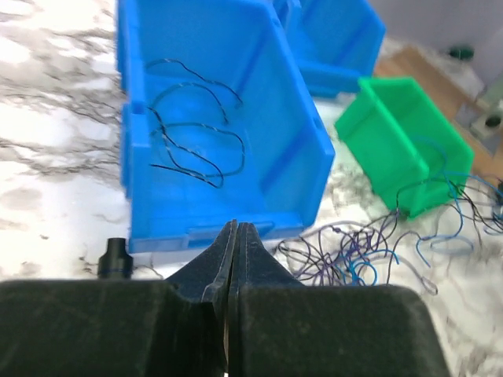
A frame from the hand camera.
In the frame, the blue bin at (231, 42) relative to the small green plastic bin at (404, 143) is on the left.
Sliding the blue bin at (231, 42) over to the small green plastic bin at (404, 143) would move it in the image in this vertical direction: down.
